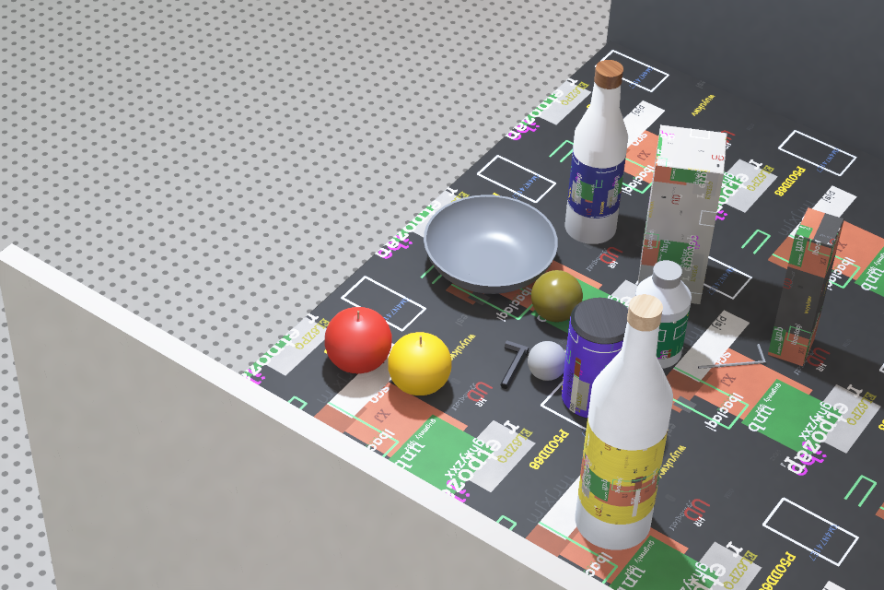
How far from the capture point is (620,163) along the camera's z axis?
6.786 feet

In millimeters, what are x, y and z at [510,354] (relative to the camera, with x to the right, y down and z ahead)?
(74, 64, 2011)

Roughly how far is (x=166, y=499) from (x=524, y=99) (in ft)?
7.086

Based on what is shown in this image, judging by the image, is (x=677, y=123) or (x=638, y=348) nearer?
(x=638, y=348)

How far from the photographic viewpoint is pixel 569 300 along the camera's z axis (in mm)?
2012

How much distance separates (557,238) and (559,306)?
156mm

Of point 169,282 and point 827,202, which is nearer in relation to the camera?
point 827,202

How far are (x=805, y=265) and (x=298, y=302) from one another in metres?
1.458

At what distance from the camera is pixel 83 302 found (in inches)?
59.63

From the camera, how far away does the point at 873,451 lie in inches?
75.96

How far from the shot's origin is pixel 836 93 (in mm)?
2265

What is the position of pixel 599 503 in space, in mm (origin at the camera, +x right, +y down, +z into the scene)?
(152, 201, 1786)

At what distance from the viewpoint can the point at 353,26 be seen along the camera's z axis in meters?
3.815

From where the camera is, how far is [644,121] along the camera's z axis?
230.5 cm

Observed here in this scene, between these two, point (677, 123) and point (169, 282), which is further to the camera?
point (169, 282)

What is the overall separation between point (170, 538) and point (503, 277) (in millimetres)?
586

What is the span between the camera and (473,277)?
2.089 meters

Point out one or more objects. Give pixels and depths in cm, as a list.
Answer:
- hex key (738, 363): 200.9 cm
- bottle (625, 436): 170.9 cm
